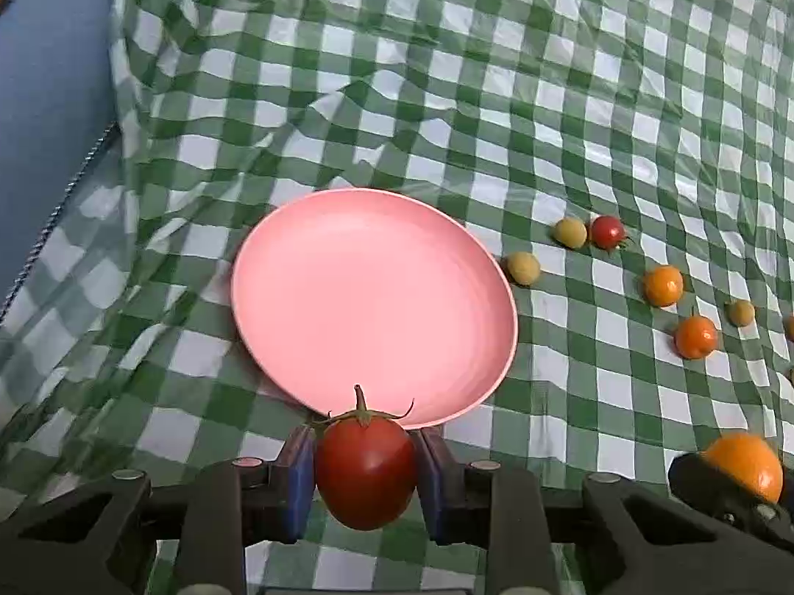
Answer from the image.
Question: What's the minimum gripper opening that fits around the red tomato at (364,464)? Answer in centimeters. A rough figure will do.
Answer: Probably around 3 centimeters.

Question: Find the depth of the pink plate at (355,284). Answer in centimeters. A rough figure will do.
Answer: The camera is 39 centimeters from the pink plate at (355,284).

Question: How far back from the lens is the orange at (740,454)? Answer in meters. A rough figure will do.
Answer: It's 0.16 meters away.

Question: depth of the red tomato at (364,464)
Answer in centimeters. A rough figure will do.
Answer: Somewhere near 13 centimeters.

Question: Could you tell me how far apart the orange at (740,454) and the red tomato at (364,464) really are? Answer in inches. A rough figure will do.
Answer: About 6 inches.

